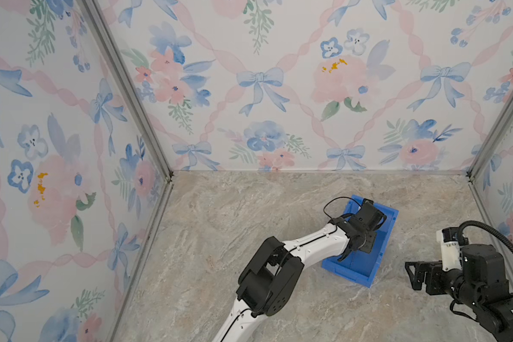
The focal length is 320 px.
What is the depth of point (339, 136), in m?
1.133
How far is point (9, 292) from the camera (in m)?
0.581
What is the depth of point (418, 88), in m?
0.997
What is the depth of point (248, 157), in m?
1.209
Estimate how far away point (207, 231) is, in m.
1.069
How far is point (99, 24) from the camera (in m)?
0.817
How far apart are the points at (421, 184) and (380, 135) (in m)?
0.247
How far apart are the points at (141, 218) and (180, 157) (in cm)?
26.8
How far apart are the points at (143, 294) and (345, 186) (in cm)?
74.7
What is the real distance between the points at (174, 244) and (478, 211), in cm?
103.5
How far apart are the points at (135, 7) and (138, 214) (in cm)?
60.2
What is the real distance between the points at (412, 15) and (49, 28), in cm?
85.4
